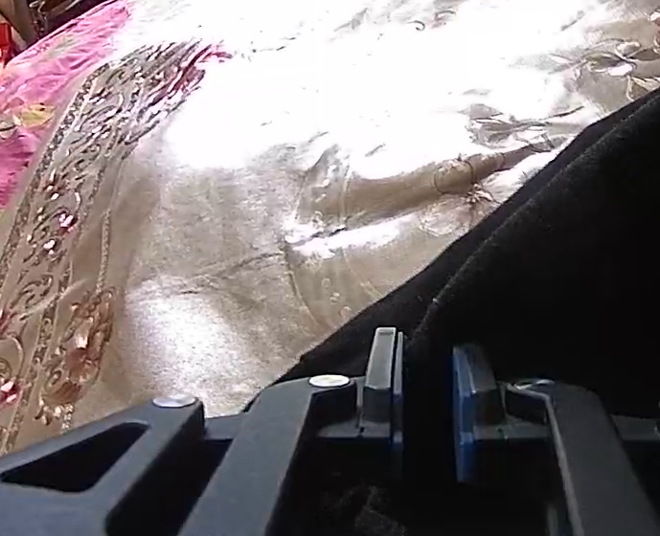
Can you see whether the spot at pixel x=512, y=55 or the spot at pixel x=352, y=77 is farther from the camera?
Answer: the spot at pixel x=352, y=77
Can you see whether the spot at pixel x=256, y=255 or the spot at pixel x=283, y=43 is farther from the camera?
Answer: the spot at pixel x=283, y=43
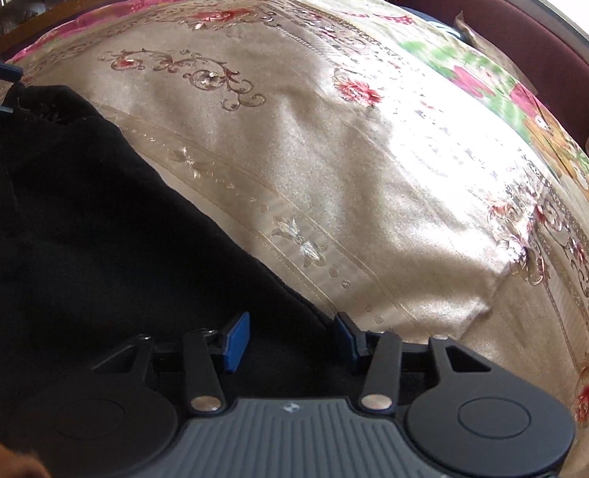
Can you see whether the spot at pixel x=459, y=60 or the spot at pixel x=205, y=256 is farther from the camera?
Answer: the spot at pixel x=459, y=60
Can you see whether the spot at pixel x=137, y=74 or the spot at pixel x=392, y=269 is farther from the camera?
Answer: the spot at pixel x=137, y=74
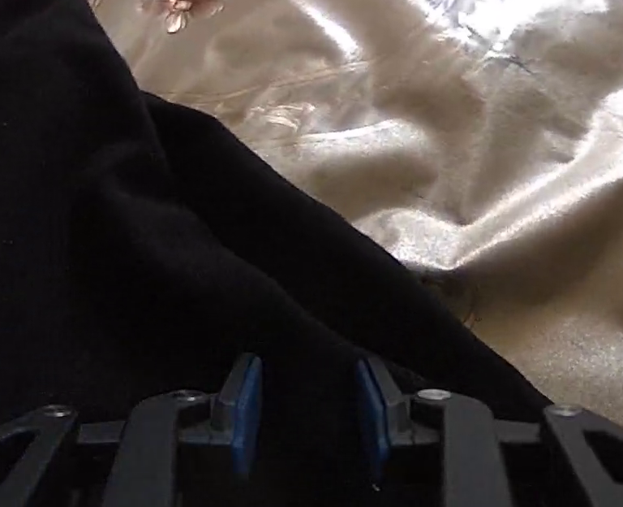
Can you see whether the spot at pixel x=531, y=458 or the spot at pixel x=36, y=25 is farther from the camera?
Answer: the spot at pixel x=36, y=25
